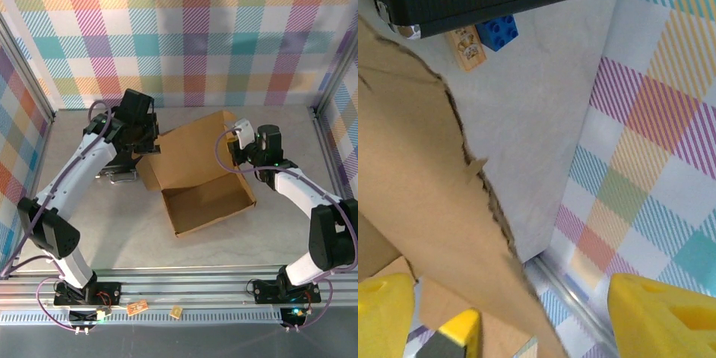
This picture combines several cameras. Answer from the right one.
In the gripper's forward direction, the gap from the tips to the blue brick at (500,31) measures 25 centimetres.
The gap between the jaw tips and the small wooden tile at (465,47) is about 28 centimetres.
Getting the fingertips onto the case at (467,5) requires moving 3 centimetres left, 9 centimetres up and 20 centimetres forward.
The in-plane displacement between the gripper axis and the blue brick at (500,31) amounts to 1 centimetre left and 7 centimetres up.
